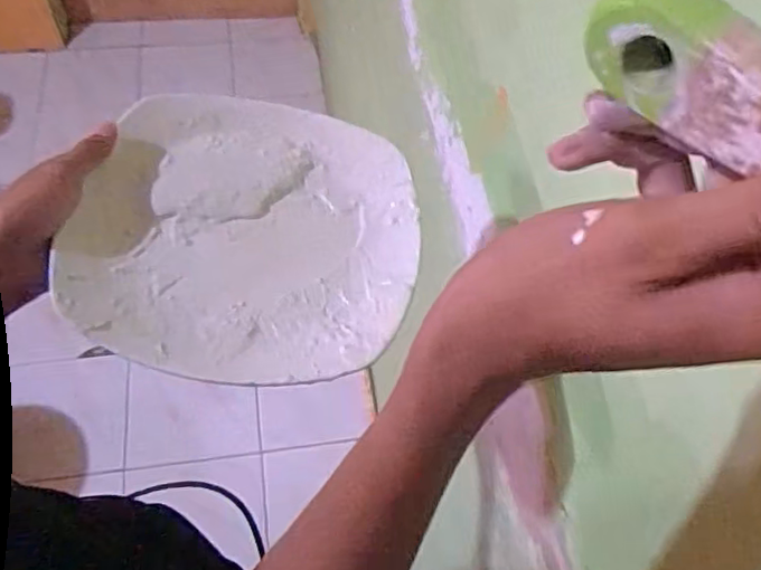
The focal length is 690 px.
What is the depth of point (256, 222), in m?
0.456
